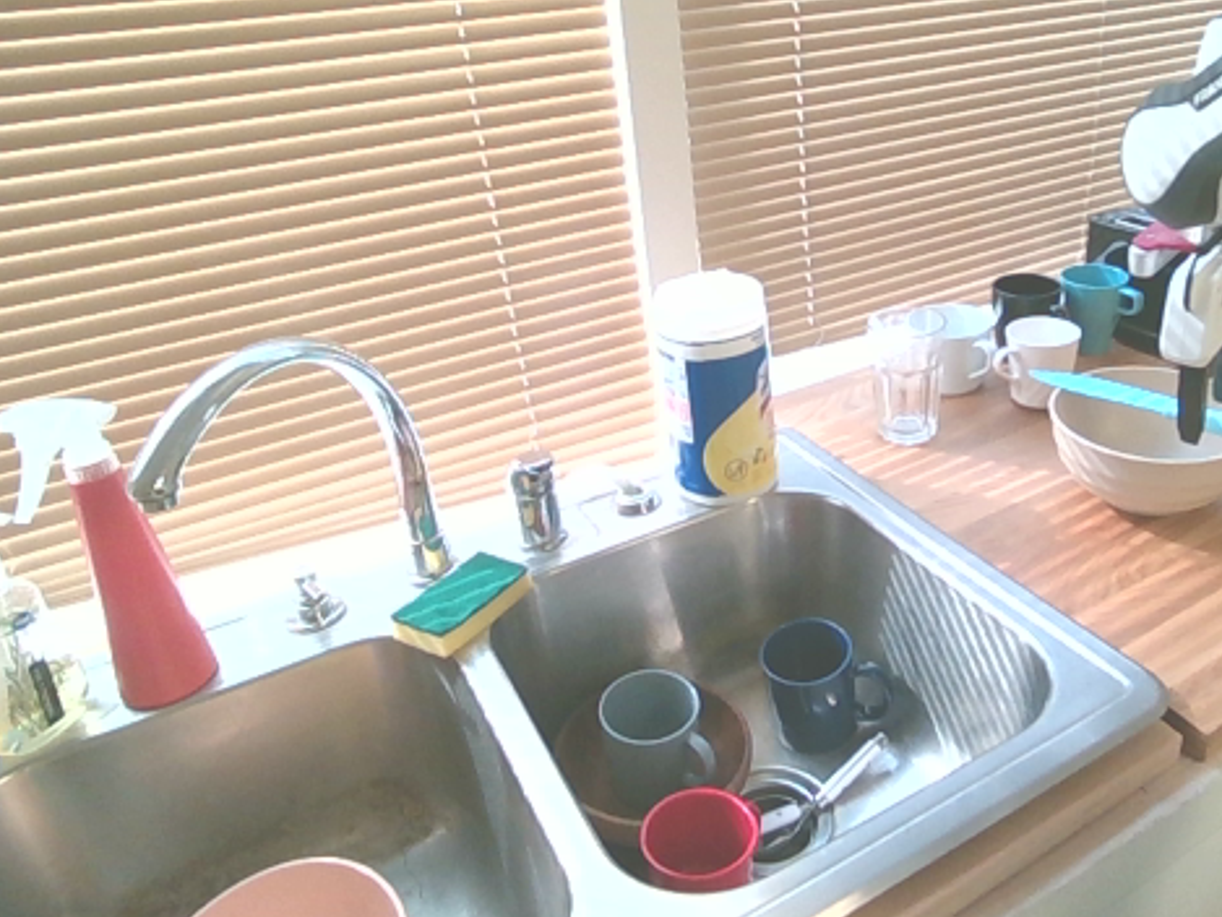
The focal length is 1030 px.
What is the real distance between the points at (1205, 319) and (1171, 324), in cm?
2.5
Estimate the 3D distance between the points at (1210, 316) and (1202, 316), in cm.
0.9
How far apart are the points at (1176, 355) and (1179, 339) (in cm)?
1.3
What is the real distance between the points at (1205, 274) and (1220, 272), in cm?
1.4
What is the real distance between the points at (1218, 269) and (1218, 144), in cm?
18.0
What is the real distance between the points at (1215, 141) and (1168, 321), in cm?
20.2
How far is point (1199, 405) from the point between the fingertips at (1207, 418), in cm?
7.0
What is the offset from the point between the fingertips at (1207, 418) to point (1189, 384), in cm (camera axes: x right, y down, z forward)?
-4.3, -3.2, -6.5
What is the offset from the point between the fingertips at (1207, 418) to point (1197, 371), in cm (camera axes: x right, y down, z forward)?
-4.1, -4.3, -7.7
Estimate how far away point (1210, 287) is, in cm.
77.0
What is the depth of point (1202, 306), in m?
0.77
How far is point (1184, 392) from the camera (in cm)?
85.4
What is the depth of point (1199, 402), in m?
0.85
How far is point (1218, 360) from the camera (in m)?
0.93
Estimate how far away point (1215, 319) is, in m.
0.79
